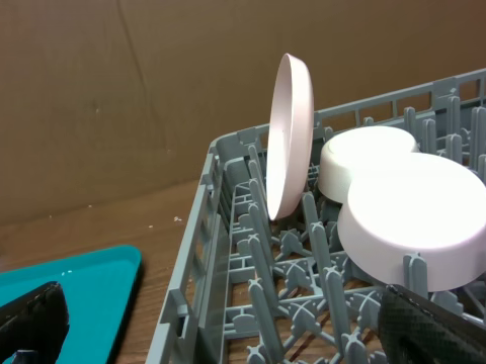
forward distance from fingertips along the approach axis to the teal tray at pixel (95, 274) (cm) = 28.7
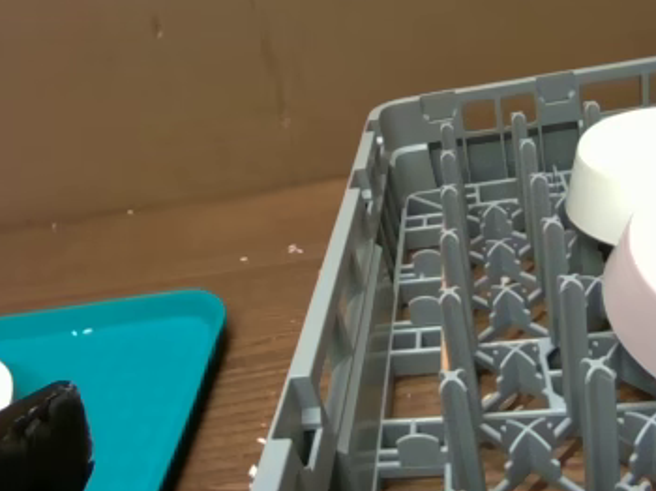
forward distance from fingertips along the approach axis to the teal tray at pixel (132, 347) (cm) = 28.3
